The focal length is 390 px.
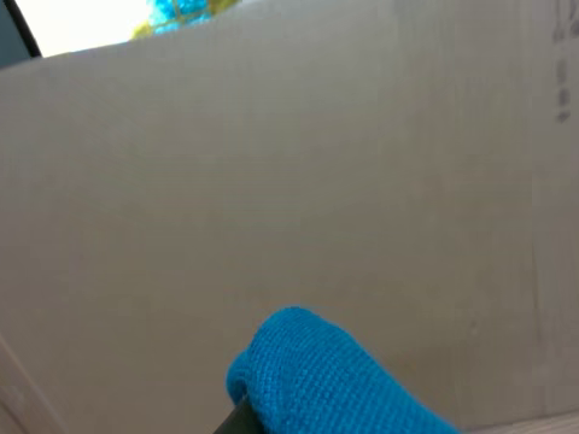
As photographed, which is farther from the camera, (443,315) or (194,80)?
(443,315)

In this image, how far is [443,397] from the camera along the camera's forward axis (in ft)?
2.12

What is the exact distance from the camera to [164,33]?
45.1cm

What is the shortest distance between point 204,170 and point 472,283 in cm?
41.5

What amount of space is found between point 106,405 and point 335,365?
0.74m

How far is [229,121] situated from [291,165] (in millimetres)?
94

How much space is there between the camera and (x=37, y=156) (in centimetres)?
49.9

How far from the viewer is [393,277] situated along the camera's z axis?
56.3 centimetres

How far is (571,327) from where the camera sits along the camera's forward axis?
591mm

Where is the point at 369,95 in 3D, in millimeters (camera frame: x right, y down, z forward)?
(98, -148, 475)

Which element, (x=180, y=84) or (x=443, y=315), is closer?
(x=180, y=84)

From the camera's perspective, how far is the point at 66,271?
1.852 feet

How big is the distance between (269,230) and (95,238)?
239 mm

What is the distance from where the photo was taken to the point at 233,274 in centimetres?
56.4

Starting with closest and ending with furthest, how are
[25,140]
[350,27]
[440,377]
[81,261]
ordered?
[350,27]
[25,140]
[81,261]
[440,377]

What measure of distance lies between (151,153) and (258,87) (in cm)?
15.9

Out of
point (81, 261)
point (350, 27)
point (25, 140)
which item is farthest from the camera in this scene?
point (81, 261)

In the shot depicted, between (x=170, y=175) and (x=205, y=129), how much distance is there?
0.08 metres

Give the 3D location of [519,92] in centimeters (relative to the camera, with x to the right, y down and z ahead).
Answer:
(28.8, -15.6, 47.8)

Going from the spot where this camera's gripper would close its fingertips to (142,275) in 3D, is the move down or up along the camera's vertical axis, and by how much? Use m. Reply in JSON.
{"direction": "down", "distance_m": 0.050}

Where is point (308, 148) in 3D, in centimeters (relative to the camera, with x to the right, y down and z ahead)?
(2.4, -8.6, 49.7)

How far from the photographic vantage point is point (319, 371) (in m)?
0.07

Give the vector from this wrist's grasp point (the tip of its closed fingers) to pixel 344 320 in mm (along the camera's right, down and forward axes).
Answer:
(81, 122, 496)

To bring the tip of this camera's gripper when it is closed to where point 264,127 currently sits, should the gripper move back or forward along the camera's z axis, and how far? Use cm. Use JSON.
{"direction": "forward", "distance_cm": 39.3}

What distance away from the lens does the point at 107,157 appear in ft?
1.64

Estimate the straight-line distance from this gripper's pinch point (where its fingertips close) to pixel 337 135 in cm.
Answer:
42.3
